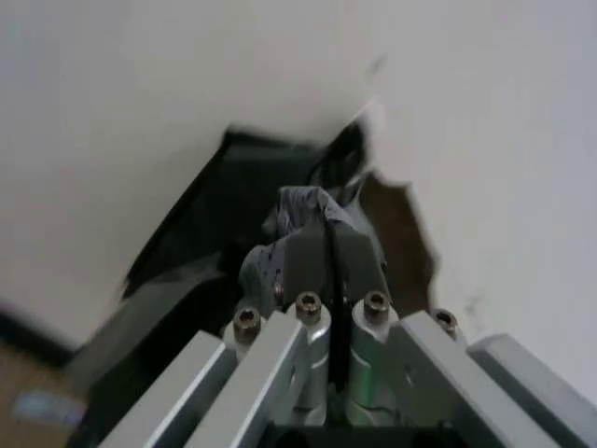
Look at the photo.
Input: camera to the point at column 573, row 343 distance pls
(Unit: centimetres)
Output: Around 98.8 centimetres.
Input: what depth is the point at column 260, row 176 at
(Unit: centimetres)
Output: 45.1 centimetres from the camera.
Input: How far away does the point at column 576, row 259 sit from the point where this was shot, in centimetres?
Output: The camera is 81.9 centimetres from the point at column 576, row 259.
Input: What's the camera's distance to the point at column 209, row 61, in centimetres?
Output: Its depth is about 40.7 centimetres.
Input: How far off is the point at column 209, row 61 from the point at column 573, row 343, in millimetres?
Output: Somewhere around 1253 millimetres.
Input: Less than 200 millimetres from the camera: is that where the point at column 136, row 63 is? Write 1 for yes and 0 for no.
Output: 0
